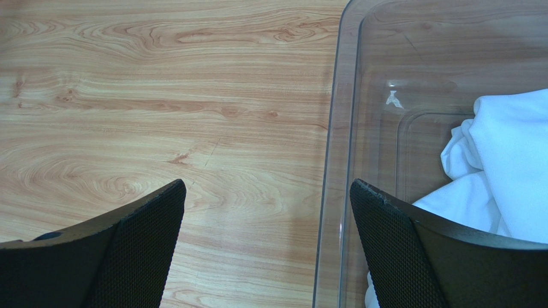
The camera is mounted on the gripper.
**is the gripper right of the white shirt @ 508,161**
no

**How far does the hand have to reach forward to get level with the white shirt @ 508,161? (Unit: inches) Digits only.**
1.5

